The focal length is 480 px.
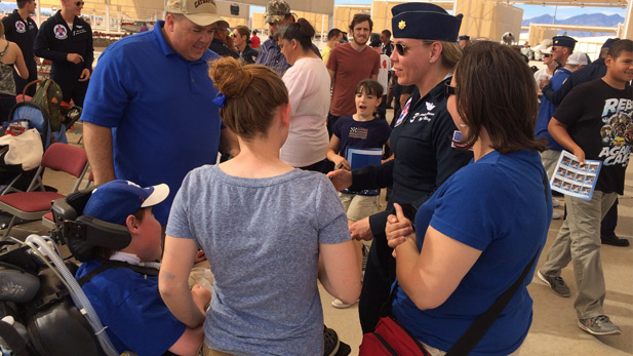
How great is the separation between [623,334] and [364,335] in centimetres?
256

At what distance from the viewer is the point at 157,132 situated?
2.28 m

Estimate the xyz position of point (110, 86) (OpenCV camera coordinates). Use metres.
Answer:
(-0.93, -0.41, 2.16)

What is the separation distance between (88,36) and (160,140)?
15.2 feet

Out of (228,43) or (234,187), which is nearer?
(234,187)

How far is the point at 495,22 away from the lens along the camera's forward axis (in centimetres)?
3241

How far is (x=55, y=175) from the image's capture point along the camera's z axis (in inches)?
224

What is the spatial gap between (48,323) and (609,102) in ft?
11.2

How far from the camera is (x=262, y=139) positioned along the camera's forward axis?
129 cm

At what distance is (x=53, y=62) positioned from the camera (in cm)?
589

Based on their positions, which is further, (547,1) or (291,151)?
(547,1)

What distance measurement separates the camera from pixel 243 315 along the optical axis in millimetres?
1332

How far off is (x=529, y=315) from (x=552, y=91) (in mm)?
4384

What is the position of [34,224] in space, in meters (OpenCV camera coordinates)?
(-2.63, 0.43, 4.48)

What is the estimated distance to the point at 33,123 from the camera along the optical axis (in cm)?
418

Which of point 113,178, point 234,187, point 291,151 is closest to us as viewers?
point 234,187

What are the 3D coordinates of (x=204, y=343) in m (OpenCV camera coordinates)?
(-0.33, 0.49, 1.42)

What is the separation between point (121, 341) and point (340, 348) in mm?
747

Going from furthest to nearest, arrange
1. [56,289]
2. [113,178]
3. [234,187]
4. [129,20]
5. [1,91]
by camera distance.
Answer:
[129,20], [1,91], [113,178], [56,289], [234,187]

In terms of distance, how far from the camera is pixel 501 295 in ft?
4.39

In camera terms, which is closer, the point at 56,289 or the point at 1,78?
the point at 56,289

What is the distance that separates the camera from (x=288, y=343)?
133cm

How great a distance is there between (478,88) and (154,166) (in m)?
1.63
